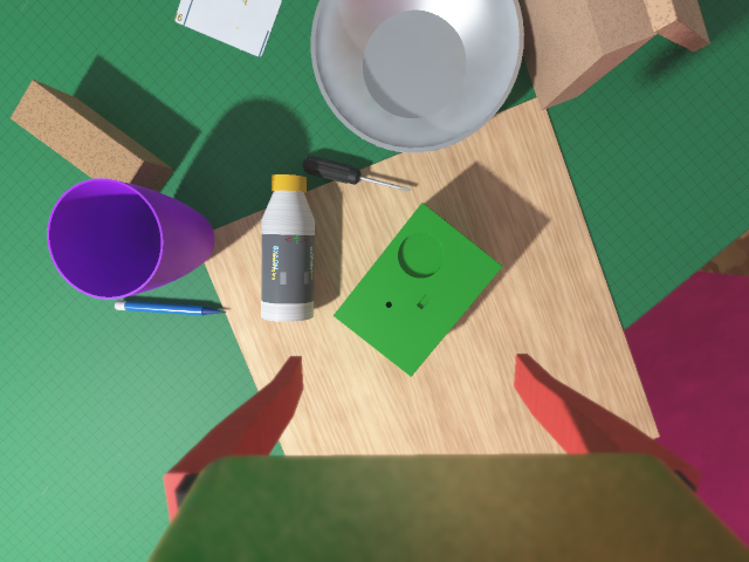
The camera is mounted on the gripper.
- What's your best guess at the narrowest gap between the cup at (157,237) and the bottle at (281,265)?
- 0.047 m
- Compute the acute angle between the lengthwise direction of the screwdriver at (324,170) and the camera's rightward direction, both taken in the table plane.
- 14 degrees
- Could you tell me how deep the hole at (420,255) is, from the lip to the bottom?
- 0.005 m
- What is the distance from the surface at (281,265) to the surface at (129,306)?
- 0.168 m
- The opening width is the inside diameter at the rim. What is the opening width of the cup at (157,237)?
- 0.080 m
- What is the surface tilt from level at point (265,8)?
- 0 degrees
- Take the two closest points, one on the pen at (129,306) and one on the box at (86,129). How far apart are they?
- 0.094 m
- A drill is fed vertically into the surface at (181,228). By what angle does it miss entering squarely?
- 86 degrees
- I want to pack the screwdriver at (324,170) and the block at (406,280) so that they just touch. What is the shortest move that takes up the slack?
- 0.016 m
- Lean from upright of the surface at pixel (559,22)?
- 0 degrees
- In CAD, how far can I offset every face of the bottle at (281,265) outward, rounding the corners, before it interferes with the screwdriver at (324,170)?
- 0.006 m
